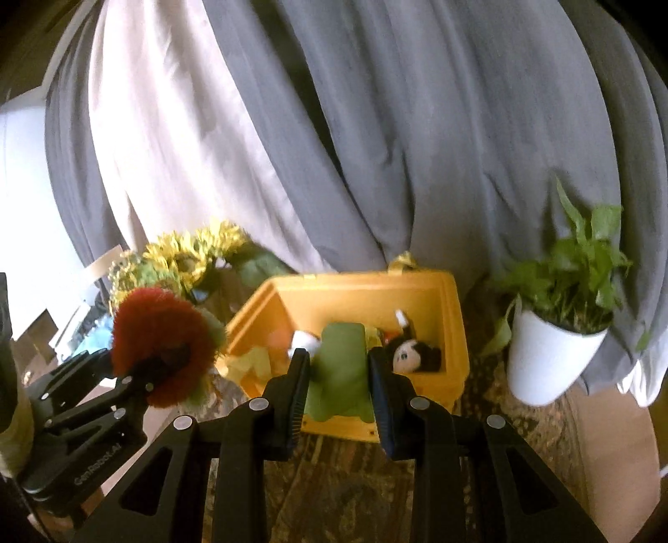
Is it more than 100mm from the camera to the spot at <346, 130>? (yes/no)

Yes.

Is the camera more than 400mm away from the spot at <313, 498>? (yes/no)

No.

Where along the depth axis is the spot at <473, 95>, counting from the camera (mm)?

It's roughly 239mm from the lens.

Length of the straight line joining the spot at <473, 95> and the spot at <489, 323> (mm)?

Best guess: 365mm.

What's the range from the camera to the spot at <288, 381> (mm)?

It's roughly 93mm from the lens.

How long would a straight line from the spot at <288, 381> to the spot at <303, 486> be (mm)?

It's about 263mm.

